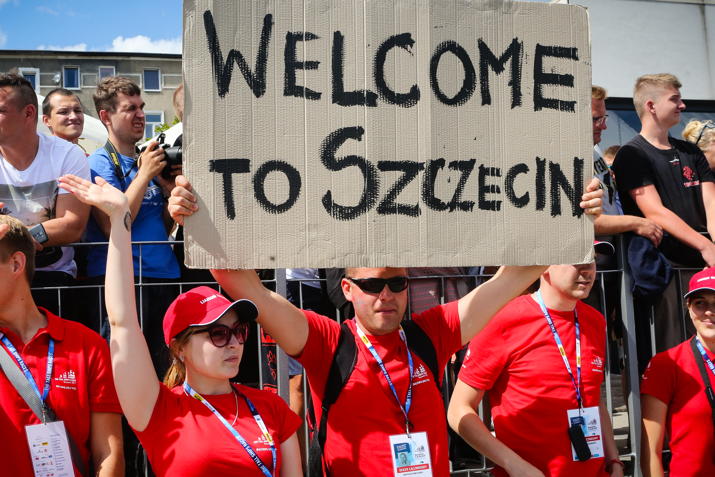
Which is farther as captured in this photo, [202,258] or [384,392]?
[384,392]

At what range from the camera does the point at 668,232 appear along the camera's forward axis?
4.89 meters

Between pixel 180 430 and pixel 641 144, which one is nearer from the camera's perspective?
pixel 180 430

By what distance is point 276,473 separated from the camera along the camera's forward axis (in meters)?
2.54

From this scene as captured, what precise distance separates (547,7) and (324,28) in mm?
899

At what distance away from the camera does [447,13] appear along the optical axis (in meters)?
2.74

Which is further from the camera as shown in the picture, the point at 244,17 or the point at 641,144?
the point at 641,144

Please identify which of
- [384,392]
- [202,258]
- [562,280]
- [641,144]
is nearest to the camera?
[202,258]

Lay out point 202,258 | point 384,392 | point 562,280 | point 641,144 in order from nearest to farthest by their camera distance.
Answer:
point 202,258 → point 384,392 → point 562,280 → point 641,144

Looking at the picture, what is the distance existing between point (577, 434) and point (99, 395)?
2.05m

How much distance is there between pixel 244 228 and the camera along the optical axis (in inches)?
96.2

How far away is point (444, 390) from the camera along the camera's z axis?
460cm

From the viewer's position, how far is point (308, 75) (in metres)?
2.57

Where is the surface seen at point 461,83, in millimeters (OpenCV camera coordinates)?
(381, -570, 2747)

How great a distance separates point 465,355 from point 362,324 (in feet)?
3.48

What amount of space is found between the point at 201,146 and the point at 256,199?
25cm

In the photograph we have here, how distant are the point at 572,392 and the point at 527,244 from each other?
1.00m

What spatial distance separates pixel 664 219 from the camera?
16.0 feet

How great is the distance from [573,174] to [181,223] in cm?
150

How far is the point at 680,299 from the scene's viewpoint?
16.2 ft

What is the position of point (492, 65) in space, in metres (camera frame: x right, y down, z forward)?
(0.50, -0.64, 2.79)

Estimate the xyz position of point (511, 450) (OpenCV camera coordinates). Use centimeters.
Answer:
(69, 95, 332)

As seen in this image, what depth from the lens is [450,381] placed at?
461cm
